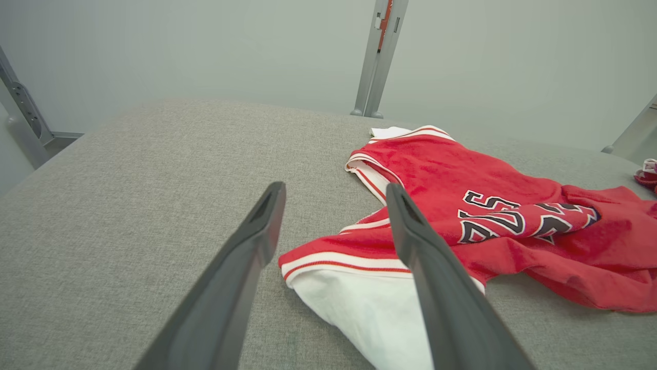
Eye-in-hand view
Operator: Is the distance from the camera to the point at (203, 106) smaller than the distance from the camera to the point at (88, 324)?
A) No B) Yes
Robot: A
Operator: Estimate the distance from the camera to the point at (131, 21).
A) 608 millimeters B) 3496 millimeters C) 1951 millimeters D) 1089 millimeters
Robot: A
Operator: If I drew a straight line from the point at (131, 21) to the point at (336, 57), how long would it be?
A) 324 millimeters B) 197 millimeters C) 120 millimeters D) 534 millimeters
Robot: D
Operator: Which is the closer of the two, the point at (515, 227) or the point at (414, 336)?
A) the point at (414, 336) B) the point at (515, 227)
Robot: A
Operator: How far into the scene is the point at (74, 60), counting from the camera?
A) 1059 millimeters B) 653 millimeters
Robot: B
Operator: If I'm looking through this camera, how far away is the point at (336, 57)?
A) 692 millimeters B) 180 millimeters C) 353 millimeters D) 1356 millimeters
Robot: A
